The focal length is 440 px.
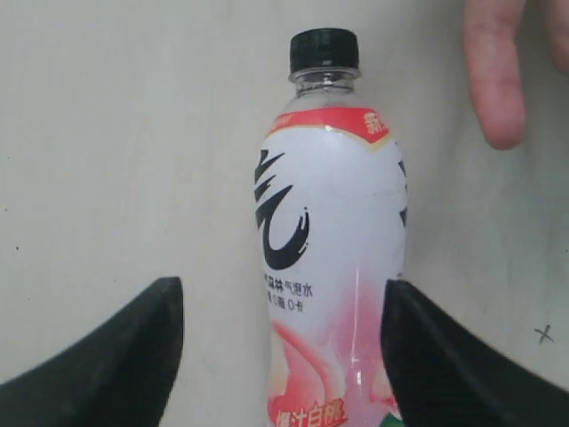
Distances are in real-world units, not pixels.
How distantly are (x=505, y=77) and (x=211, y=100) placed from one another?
0.501 feet

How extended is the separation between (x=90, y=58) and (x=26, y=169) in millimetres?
86

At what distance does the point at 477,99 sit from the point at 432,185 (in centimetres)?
6.4

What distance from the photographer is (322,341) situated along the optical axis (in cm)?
17.1

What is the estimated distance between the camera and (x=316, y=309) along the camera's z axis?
0.170 m

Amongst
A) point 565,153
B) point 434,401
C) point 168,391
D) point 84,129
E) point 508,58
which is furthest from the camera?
point 84,129

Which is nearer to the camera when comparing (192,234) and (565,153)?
(565,153)

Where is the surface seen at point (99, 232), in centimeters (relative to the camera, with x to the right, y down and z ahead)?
(-11.5, 2.4, 27.5)

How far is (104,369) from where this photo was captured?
0.073m

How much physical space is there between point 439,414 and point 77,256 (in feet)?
0.835

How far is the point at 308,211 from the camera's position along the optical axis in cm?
16.6

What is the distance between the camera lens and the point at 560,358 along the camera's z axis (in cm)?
20.0

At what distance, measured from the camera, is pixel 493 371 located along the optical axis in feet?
0.247

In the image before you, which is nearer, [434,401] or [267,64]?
[434,401]

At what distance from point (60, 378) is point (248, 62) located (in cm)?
20.1

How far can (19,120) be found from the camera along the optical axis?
11.47 inches

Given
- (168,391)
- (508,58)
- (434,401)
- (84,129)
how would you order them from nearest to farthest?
(434,401)
(168,391)
(508,58)
(84,129)

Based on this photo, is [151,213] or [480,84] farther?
[151,213]

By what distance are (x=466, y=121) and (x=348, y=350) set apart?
12.0 centimetres

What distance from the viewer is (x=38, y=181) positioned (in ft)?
0.945

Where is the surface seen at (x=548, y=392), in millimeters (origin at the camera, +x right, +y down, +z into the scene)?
(42, 31, 69)

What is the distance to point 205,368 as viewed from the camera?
0.256 m

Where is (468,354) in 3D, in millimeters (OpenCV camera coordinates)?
(34, 29, 81)
